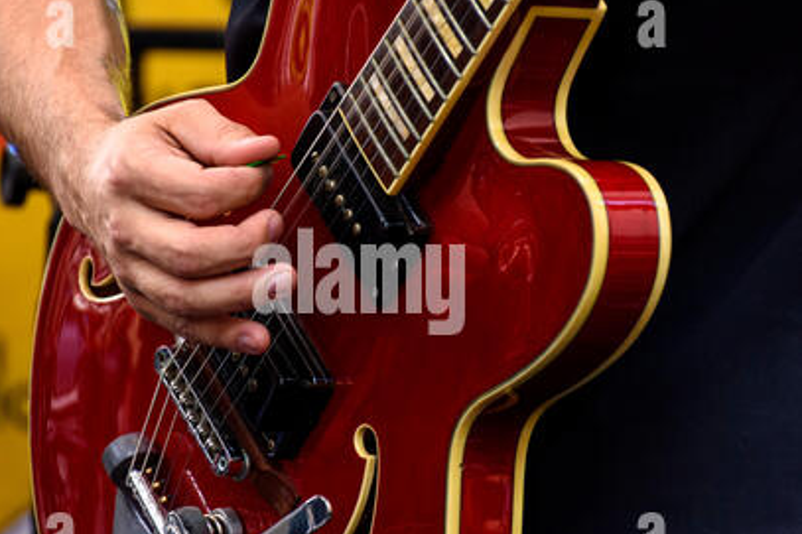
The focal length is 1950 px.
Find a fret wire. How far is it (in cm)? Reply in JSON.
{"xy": [381, 115], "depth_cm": 101.9}
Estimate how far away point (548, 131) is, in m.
0.98
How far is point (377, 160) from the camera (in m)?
1.02
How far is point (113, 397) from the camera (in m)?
1.21
